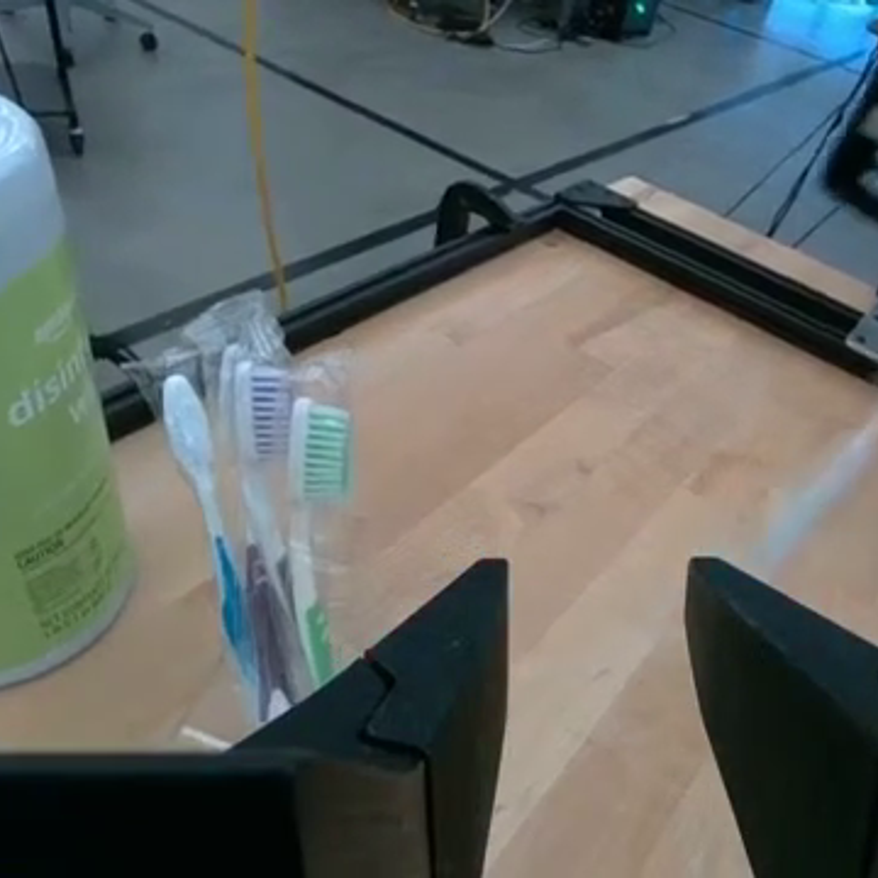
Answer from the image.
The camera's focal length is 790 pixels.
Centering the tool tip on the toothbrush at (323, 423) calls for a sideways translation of 63 millimetres to the left.
